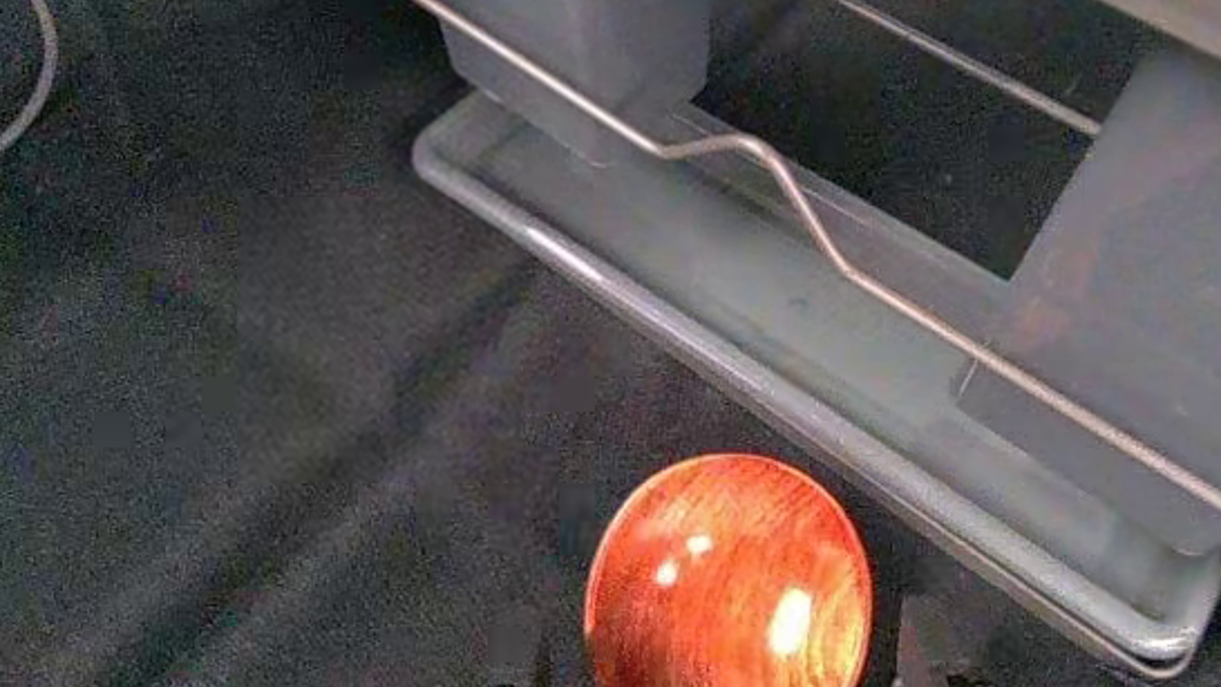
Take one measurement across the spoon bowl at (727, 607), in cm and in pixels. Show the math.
Actual span ≈ 6.1 cm
Edges: (586, 656), (873, 610)
Span in pixels = √((873 − 586)² + (656 − 610)²) = 291 px
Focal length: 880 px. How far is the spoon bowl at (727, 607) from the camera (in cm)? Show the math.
Depth = focal length × actual span ÷ span in pixels = 880 × 6.1 ÷ 291 = 18.4 cm
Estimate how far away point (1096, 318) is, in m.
0.142
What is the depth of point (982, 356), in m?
0.151
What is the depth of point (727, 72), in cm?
29.8
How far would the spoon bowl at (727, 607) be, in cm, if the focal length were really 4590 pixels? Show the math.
Depth = focal length × actual span ÷ span in pixels = 4590 × 6.1 ÷ 291 = 96.2 cm
